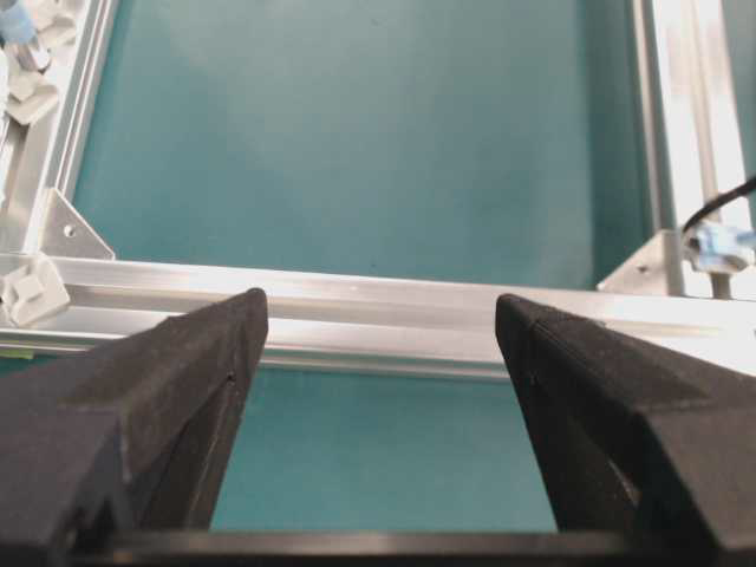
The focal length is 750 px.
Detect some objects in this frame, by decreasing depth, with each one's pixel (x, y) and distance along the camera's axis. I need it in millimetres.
1. white plastic clip: [32, 97]; 291 mm
2. metal corner bracket: [65, 233]; 285 mm
3. silver aluminum frame: [319, 321]; 271 mm
4. white plastic clip: [33, 292]; 268 mm

